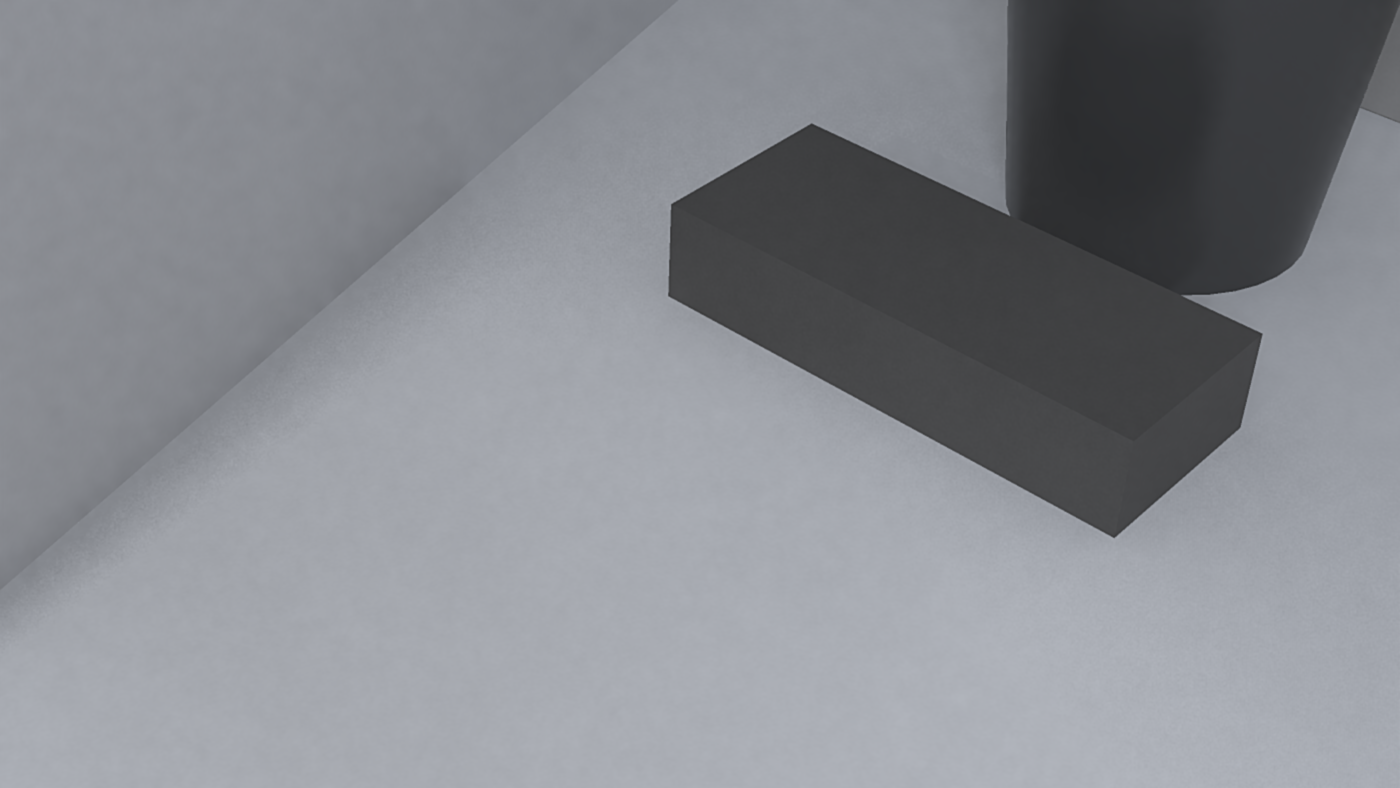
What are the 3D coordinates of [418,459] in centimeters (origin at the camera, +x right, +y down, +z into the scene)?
(-4.5, 1.0, 34.5)

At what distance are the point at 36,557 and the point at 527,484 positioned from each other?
2.94 inches

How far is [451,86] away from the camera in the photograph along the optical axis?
394 millimetres

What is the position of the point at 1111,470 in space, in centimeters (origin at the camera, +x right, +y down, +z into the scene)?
(6.3, 1.2, 33.0)

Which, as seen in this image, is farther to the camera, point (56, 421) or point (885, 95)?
point (885, 95)

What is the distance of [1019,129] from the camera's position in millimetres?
392

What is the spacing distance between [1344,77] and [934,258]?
76mm

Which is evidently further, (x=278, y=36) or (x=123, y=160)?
(x=278, y=36)

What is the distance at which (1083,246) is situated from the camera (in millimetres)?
389

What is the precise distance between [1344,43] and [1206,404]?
0.067 m

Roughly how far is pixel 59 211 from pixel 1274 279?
21.4 centimetres

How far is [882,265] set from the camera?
1.178ft

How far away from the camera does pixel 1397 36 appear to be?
431 mm

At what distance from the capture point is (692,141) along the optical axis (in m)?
0.426

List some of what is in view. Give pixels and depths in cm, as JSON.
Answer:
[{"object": "block", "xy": [964, 323], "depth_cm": 34.7}]

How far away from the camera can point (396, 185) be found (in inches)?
15.23

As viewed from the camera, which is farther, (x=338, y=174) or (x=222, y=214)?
(x=338, y=174)

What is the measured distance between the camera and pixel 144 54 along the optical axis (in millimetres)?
311
